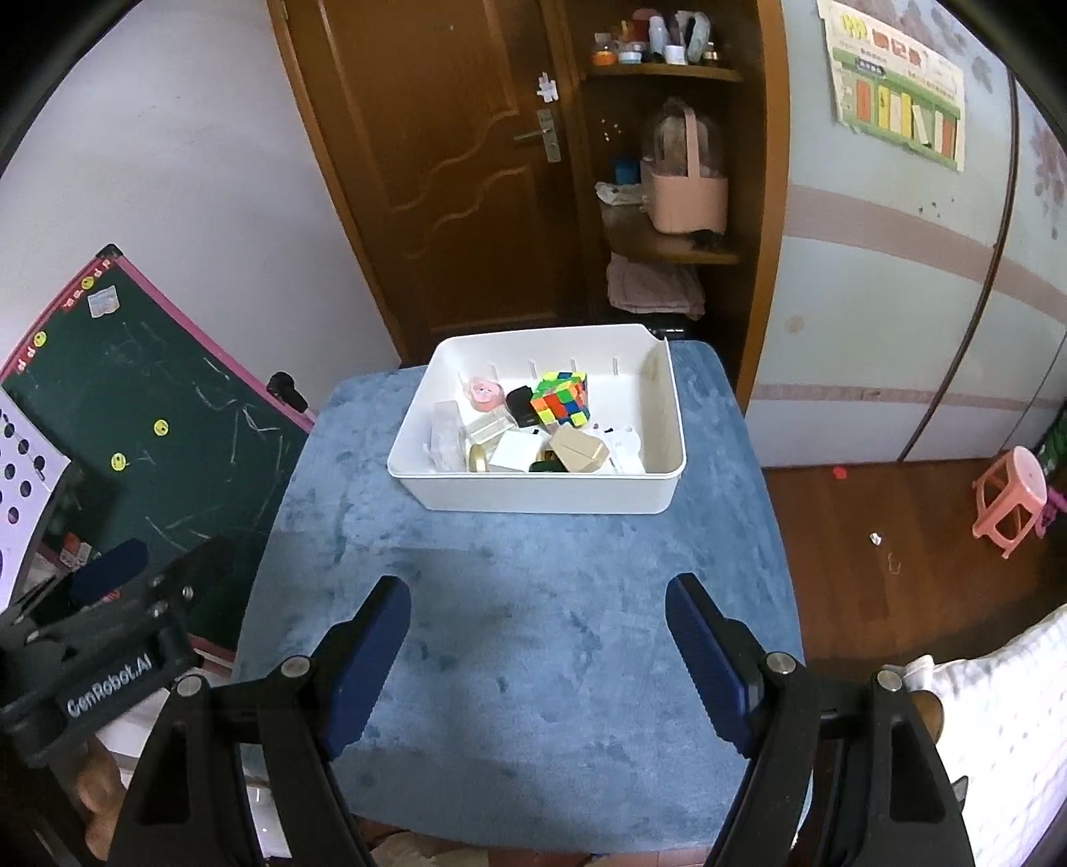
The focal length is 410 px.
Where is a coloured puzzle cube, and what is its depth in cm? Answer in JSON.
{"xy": [561, 399], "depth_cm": 48.0}
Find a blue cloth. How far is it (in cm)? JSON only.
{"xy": [539, 715], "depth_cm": 32.5}
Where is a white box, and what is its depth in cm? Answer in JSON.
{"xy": [627, 365], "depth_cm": 54.9}
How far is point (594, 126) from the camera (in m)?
0.894
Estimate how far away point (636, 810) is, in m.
0.255
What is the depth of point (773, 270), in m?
0.649
